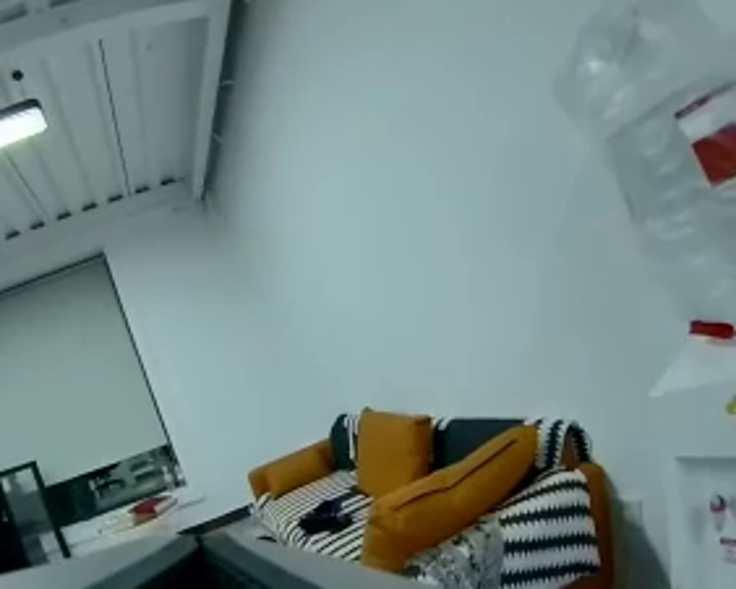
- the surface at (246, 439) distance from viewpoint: 2.97 m
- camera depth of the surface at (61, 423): 2.43 m
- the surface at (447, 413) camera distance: 1.59 m
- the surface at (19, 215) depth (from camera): 2.29 m
